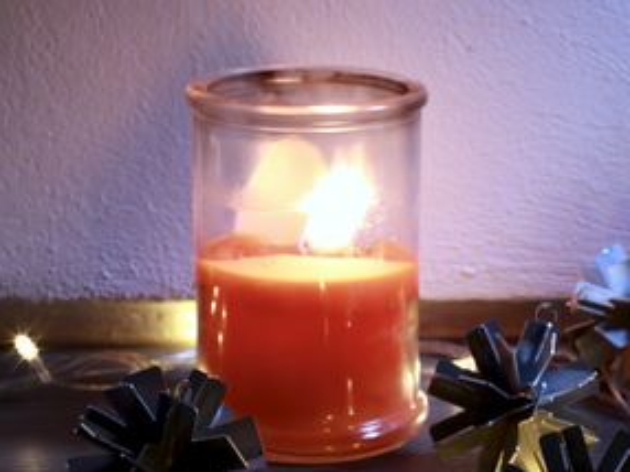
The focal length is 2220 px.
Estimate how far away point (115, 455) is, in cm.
59.6
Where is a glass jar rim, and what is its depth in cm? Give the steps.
Position in the image: (316, 113)
Endpoints: (188, 95), (426, 98)
Size in pixels = sqrt((426 - 188)^2 + (98 - 95)^2) = 238 px
True size: about 7.0 cm
Distance = focal length * true size / size in pixels = 2220 * 7.0 / 238 = 65.3 cm
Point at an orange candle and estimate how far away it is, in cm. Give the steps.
Position in the image: (311, 254)
Endpoints: (294, 69), (329, 462)
Size in pixels = sqrt((329 - 294)^2 + (462 - 69)^2) = 395 px
True size: about 11.7 cm
Distance = focal length * true size / size in pixels = 2220 * 11.7 / 395 = 65.8 cm
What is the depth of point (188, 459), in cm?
59.3
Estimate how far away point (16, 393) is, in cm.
69.8
